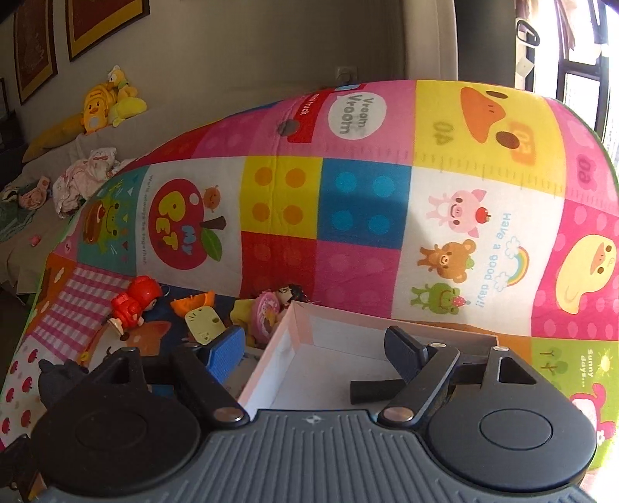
- What's the z-distance of the point at (428, 212) from the camera?
- ~29.4cm
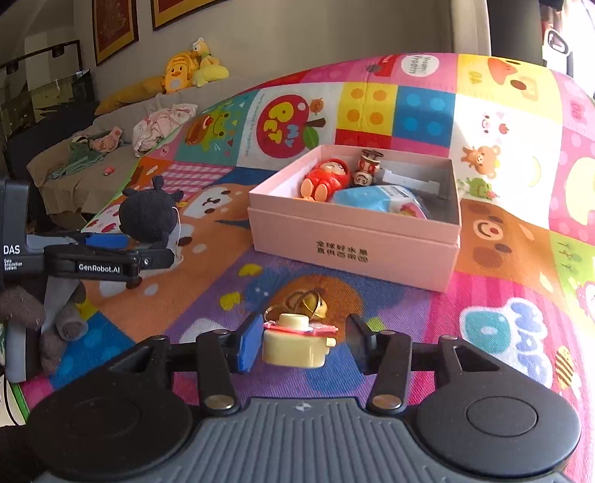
- What's the z-distance of the point at (255, 97) from the camera?
- ~54.3cm
